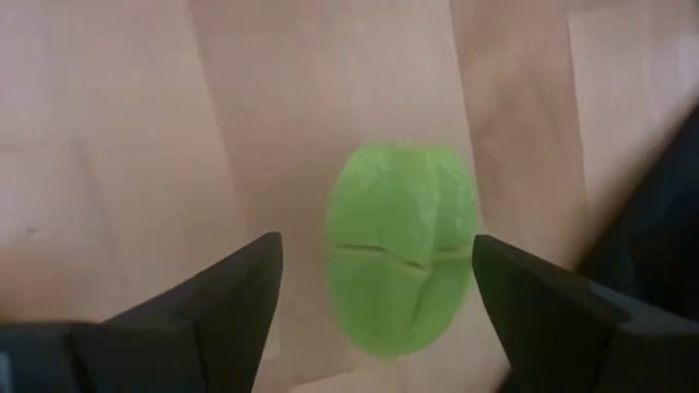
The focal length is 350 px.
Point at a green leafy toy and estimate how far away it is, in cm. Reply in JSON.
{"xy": [401, 224], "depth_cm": 11.0}
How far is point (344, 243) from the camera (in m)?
0.12
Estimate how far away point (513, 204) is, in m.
0.15
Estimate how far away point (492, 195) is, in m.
0.14
